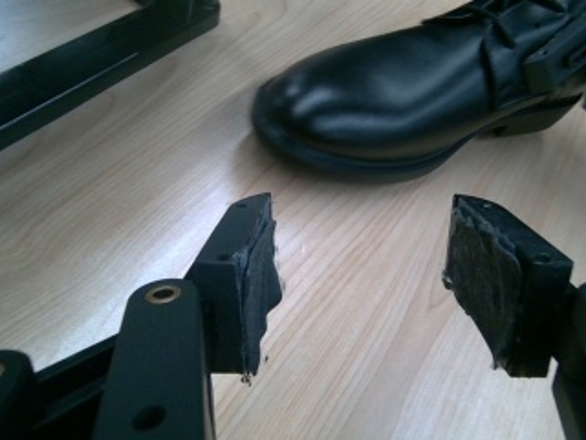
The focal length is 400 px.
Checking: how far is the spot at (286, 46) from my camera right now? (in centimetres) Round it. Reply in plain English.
The spot at (286, 46) sits about 30 centimeters away.
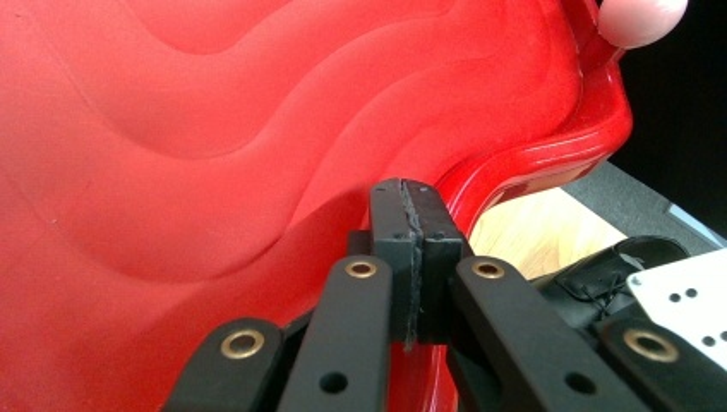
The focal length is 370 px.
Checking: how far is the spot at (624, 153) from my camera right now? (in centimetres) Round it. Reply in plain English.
The spot at (624, 153) sits about 128 centimeters away.
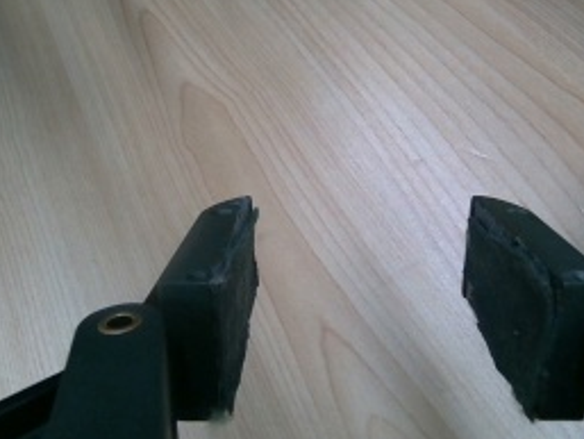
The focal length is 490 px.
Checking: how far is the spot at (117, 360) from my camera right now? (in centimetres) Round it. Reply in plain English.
The spot at (117, 360) sits about 6 centimeters away.
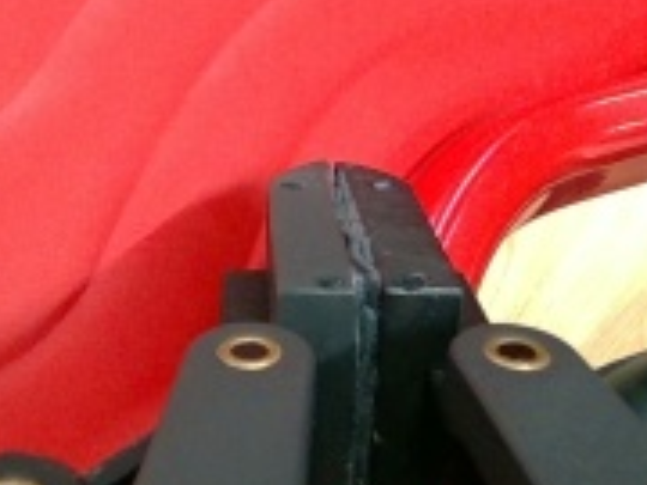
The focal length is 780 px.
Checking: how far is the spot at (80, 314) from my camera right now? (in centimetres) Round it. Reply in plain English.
The spot at (80, 314) sits about 13 centimeters away.
